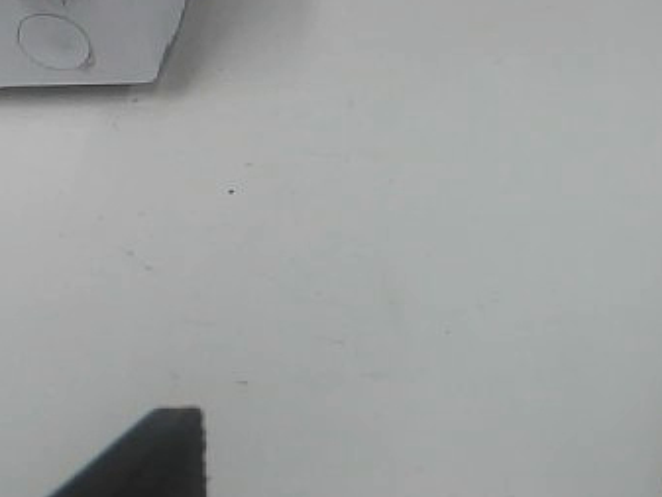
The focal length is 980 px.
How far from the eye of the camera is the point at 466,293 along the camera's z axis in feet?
1.457

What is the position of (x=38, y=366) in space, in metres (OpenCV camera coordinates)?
(-0.125, 0.051, 0.446)

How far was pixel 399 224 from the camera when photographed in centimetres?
47.5

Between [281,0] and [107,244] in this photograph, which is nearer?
[107,244]

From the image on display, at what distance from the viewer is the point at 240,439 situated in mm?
410

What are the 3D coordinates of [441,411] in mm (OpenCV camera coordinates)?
(46, 68, 407)

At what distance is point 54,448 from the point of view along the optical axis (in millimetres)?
418

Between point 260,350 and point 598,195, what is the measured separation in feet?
0.591

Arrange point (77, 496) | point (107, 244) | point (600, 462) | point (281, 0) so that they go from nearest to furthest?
1. point (77, 496)
2. point (600, 462)
3. point (107, 244)
4. point (281, 0)

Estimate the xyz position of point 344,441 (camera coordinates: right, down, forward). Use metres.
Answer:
(0.006, 0.078, 0.404)

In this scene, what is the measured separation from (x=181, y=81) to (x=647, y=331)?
29.2 cm

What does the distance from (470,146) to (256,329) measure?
0.490ft

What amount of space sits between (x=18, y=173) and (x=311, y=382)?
206 millimetres

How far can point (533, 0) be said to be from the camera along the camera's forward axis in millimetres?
578

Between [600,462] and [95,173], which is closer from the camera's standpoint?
[600,462]

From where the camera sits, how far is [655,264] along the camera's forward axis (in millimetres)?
442

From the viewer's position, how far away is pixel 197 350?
442mm

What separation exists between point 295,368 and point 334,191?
10.4cm

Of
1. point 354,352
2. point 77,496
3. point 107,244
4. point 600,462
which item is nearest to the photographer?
point 77,496

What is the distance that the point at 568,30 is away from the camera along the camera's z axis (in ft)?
1.826

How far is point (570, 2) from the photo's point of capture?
574 millimetres

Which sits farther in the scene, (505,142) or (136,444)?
(505,142)

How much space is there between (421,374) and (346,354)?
1.35 inches
